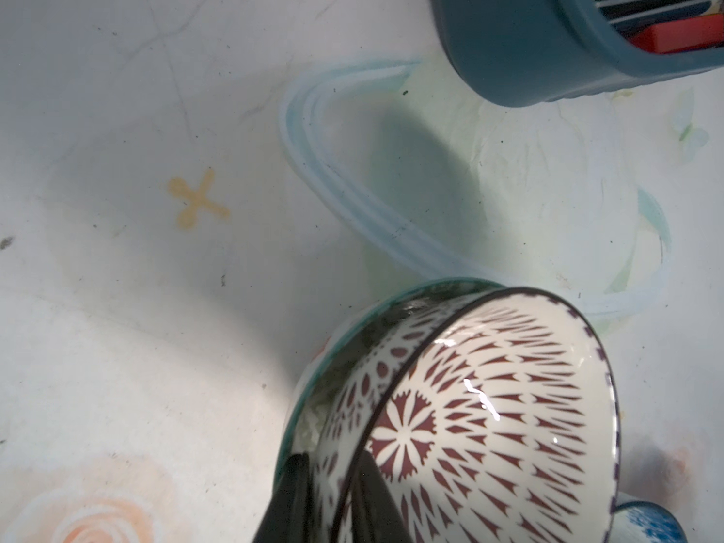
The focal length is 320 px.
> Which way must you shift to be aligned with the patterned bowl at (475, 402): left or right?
right
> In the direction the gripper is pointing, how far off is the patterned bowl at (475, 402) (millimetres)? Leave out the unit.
37
